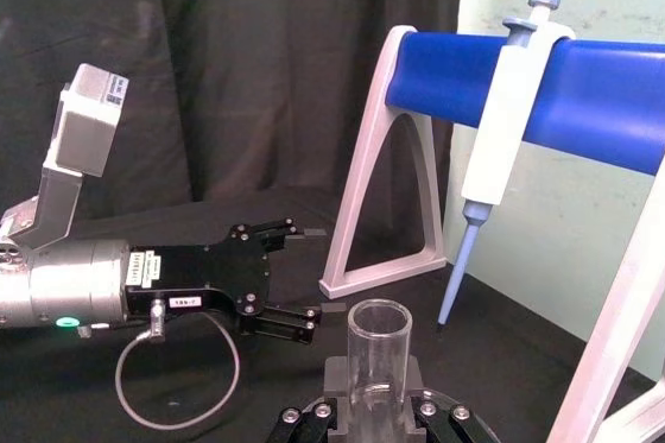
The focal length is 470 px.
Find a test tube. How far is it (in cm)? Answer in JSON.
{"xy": [379, 322], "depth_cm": 14.1}
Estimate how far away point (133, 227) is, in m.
0.676
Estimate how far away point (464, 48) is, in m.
0.374
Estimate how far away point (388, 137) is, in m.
0.908
